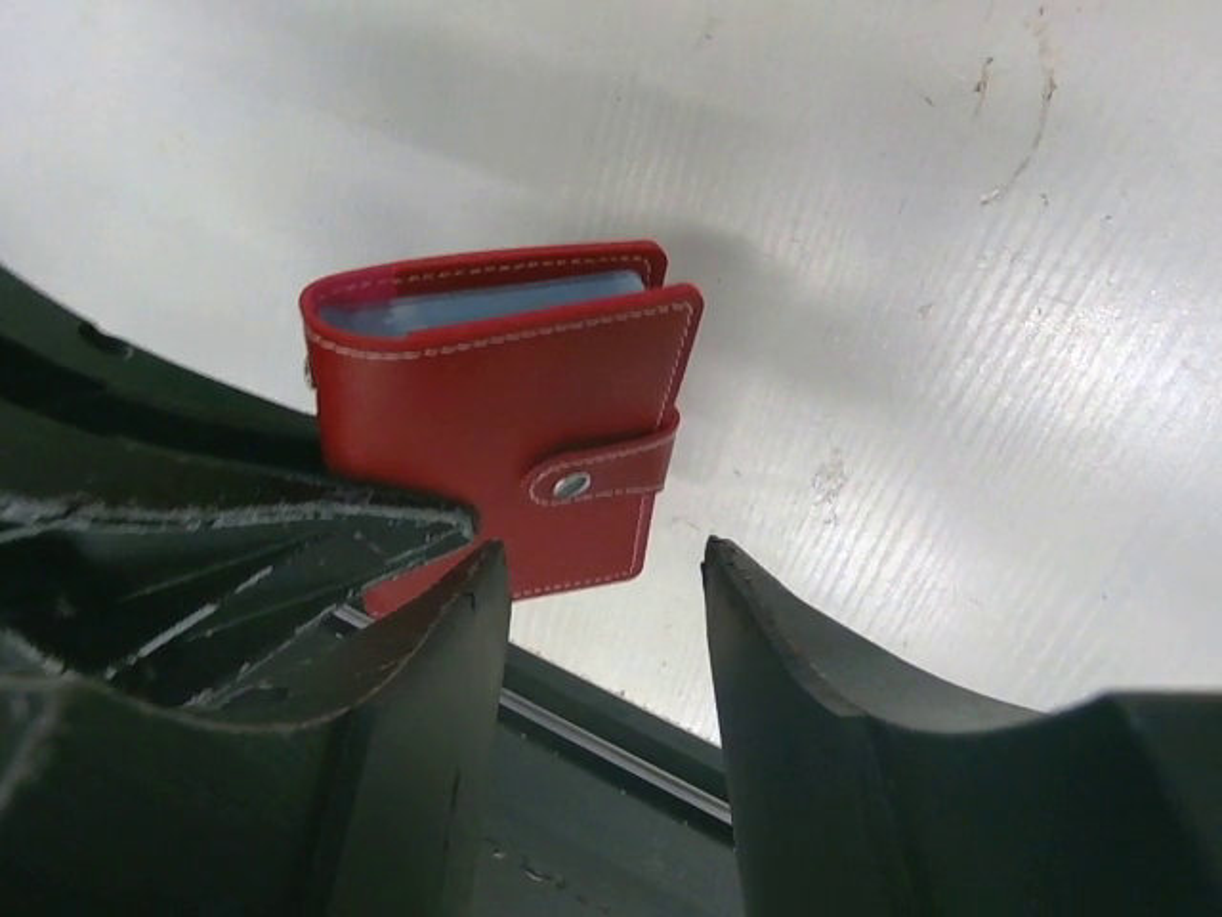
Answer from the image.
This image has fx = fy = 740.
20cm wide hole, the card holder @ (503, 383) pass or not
Yes.

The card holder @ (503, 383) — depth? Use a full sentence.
Relative to the camera, the card holder @ (503, 383) sits at a depth of 147mm.

